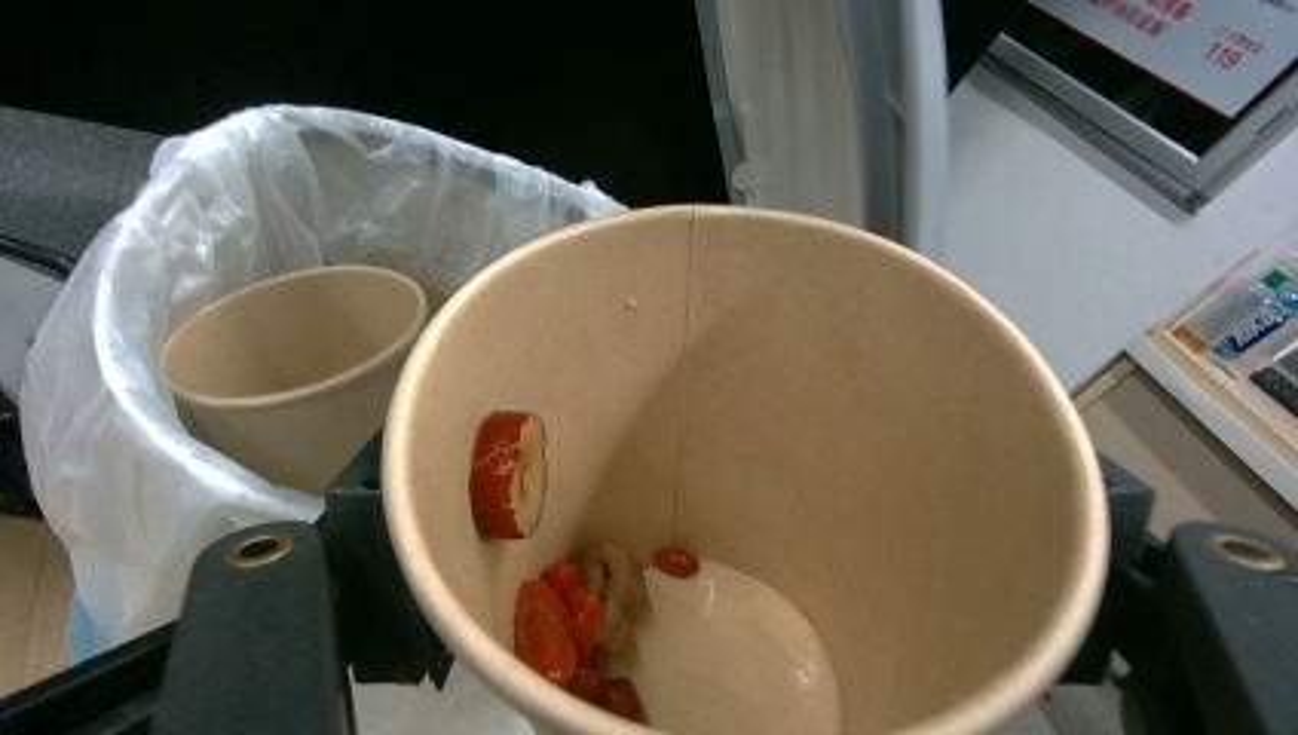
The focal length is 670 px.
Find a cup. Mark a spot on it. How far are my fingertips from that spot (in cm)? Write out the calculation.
Where the fingertips would meet: pixel (700, 406), depth: about 11.2 cm
Cup: pixel (812, 424), depth: about 12.0 cm
Forward = object depth - fingertip depth = 12.0 - 11.2 = 0.8 cm
Right of the fingertips: about 2.1 cm
Down from the fingertips: about 0.4 cm
Total distance = sqrt(forward^2 + right^2 + down^2) = sqrt(0.8^2 + 2.1^2 + 0.4^2) = 2.3 cm
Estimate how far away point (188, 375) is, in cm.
18.6
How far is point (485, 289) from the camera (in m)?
0.086
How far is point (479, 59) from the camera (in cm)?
98.0
